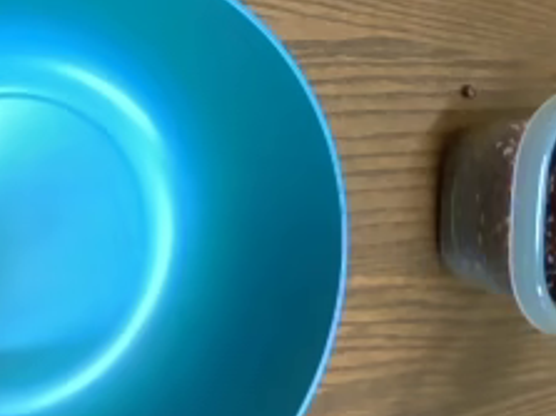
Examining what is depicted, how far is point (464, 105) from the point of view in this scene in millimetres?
440

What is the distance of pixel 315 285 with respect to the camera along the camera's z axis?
0.851ft

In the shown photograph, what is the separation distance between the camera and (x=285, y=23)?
0.36m

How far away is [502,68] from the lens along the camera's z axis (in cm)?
45.6

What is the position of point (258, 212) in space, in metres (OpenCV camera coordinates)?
(-0.007, 0.001, 0.273)

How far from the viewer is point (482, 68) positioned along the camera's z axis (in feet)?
1.46

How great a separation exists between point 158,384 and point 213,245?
1.98 inches

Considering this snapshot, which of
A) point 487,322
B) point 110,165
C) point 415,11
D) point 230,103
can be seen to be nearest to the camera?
point 230,103

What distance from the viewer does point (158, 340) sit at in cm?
28.5

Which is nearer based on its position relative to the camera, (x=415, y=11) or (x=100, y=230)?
(x=100, y=230)

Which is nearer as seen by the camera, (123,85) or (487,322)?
(123,85)

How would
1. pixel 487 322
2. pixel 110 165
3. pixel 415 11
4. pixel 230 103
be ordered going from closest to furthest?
pixel 230 103 → pixel 110 165 → pixel 415 11 → pixel 487 322

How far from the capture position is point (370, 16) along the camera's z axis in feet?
1.28

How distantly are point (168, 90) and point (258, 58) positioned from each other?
41 millimetres

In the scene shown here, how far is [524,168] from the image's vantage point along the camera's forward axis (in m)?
0.37

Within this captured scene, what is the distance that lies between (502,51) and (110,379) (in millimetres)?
294

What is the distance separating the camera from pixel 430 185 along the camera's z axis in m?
0.43

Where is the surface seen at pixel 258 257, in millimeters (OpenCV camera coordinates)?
(-7, 16, 275)

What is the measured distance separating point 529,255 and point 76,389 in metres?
0.21

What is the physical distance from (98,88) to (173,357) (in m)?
0.10

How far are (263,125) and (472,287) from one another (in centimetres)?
24.0

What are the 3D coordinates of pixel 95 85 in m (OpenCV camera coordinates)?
(-0.060, -0.040, 0.264)

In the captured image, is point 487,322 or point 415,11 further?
point 487,322
